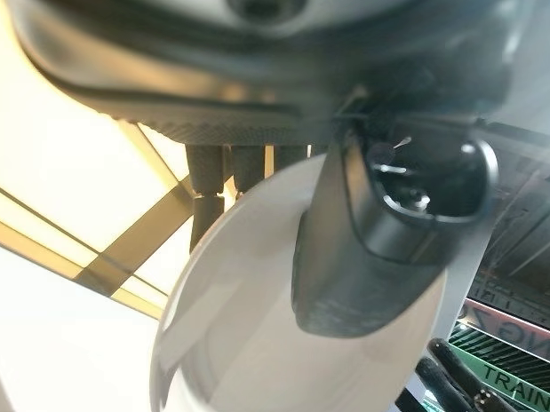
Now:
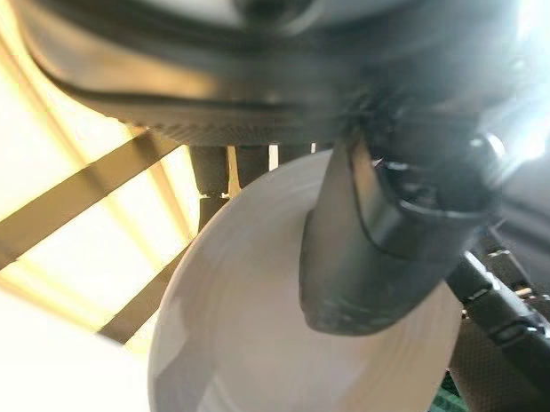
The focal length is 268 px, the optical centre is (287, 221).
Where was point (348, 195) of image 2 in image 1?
moved
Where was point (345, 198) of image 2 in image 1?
moved
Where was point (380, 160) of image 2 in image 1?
moved
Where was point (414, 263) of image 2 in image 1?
on the gripper
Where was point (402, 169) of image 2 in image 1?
moved
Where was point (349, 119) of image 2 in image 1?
on the gripper
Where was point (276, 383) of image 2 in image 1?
out of view
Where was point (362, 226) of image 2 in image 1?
on the gripper
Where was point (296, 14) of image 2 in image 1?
on the gripper
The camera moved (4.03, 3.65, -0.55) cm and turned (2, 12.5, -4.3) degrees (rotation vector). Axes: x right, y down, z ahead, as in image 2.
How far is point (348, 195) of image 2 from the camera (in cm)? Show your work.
Same point in image 1: it moved, so can't triangulate
Depth ~ 6.6 cm
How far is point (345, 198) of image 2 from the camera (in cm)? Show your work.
Same point in image 1: it moved, so can't triangulate
Depth ~ 6.8 cm
